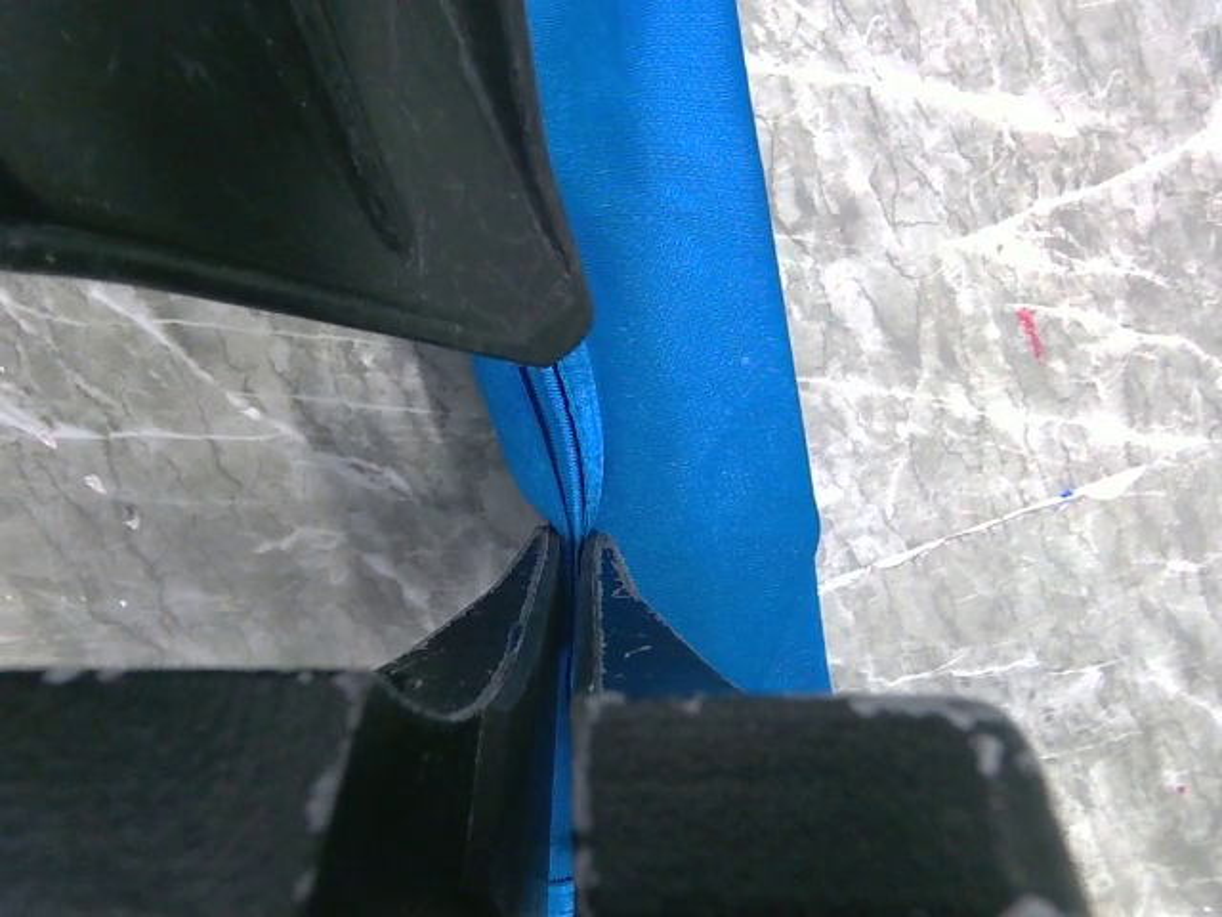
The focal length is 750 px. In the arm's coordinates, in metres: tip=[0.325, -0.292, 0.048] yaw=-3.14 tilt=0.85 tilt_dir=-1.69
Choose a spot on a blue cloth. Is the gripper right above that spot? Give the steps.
Blue cloth: pixel (659, 440)
Spot straight below the gripper: (564, 529)
Gap right in the picture ≈ 0.021 m
Gap up in the picture ≈ 0.023 m
Picture right, in the arm's axes = (cos(yaw), sin(yaw)) = (cos(-3.14), sin(-3.14)) = (-1.000, -0.002)
Picture up, in the arm's axes = (-sin(yaw), cos(yaw)) = (0.002, -1.000)
Move = gap right * picture right + gap up * picture up = 0.021 * (-1.000, -0.002) + 0.023 * (0.002, -1.000) = (-0.021, -0.023) m
Goal = tip + move = (0.325, -0.292) + (-0.021, -0.023) = (0.304, -0.315) m
Length of the move = sqrt((-0.021)^2 + (-0.023)^2) = 0.031 m
Lined up (within 0.02 m)? 0.031 >= 0.02, so no
